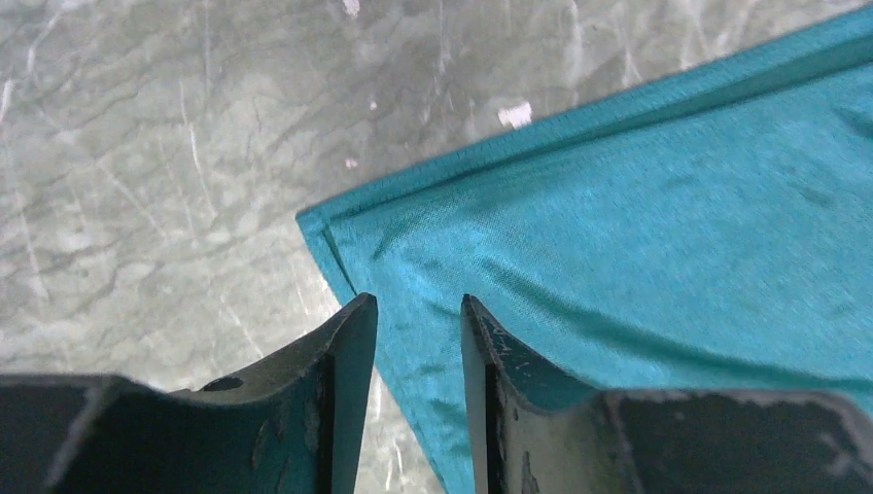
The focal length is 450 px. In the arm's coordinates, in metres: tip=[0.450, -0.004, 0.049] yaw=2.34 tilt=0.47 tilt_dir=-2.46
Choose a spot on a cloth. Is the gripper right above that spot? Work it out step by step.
Cloth: at (650, 226)
Going straight down, the gripper lands at: (417, 253)
Offset right in the picture ≈ 0.097 m
Offset up in the picture ≈ 0.011 m
Picture right, in the arm's axes = (cos(yaw), sin(yaw)) = (cos(2.34), sin(2.34)) = (-0.696, 0.718)
Picture up, in the arm's axes = (-sin(yaw), cos(yaw)) = (-0.718, -0.696)
Move = offset right * picture right + offset up * picture up = 0.097 * (-0.696, 0.718) + 0.011 * (-0.718, -0.696) = (-0.075, 0.062) m
Target = tip + move = (0.450, -0.004) + (-0.075, 0.062) = (0.375, 0.058) m
Distance to move = sqrt((-0.075)^2 + 0.062^2) = 0.097 m
Lined up (within 0.02 m)? 0.097 >= 0.02, so no
